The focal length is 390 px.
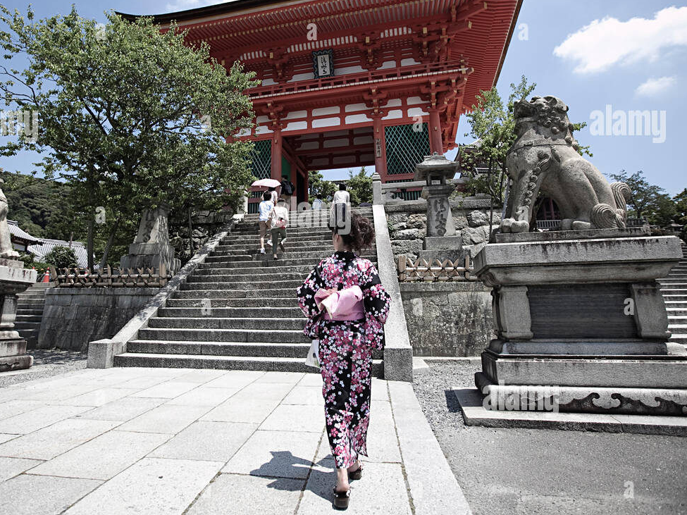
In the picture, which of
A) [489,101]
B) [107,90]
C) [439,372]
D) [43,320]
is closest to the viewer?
[439,372]

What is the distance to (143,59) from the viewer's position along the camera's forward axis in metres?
7.33

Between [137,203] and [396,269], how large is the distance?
554 cm

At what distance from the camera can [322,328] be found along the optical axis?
2.40 metres

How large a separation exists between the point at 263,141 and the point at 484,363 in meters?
13.2

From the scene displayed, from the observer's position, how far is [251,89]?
14893mm

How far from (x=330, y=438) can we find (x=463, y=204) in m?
10.6

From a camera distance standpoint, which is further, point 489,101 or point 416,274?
point 489,101

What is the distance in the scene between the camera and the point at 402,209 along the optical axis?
11.9m

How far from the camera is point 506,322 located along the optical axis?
12.3 feet

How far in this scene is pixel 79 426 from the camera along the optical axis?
9.91 feet

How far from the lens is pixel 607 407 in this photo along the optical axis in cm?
341

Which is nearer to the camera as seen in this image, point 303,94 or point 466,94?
point 303,94

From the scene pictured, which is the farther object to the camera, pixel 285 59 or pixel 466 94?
pixel 466 94

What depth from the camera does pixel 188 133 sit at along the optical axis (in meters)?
8.43

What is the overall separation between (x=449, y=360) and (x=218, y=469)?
18.1 ft

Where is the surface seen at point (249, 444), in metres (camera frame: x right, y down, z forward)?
(-0.68, 1.34, 2.77)

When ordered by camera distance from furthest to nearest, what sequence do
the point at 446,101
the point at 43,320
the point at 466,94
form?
the point at 466,94, the point at 446,101, the point at 43,320

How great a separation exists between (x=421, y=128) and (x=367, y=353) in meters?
13.4

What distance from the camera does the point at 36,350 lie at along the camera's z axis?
8754 mm

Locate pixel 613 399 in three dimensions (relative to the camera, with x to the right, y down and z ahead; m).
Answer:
(2.20, 1.16, 3.42)

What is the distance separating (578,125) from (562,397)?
1139 centimetres

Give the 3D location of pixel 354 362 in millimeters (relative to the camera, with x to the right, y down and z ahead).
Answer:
(55, 619, 2326)
